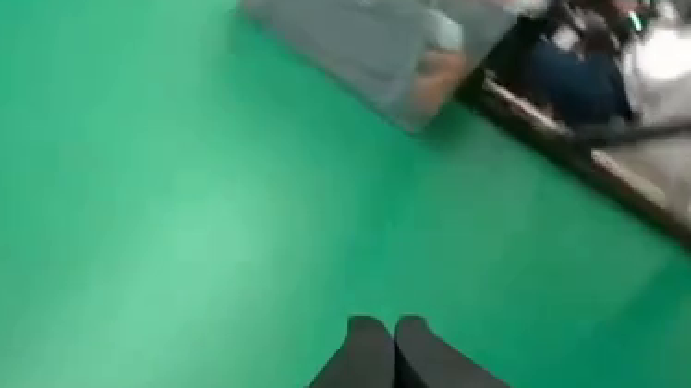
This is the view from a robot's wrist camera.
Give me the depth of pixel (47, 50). about 0.340 meters
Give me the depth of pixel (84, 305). about 0.231 meters
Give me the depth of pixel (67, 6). about 0.387 meters
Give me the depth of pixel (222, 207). about 0.329 meters
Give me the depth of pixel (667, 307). about 0.574 meters
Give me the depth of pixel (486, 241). about 0.469 meters
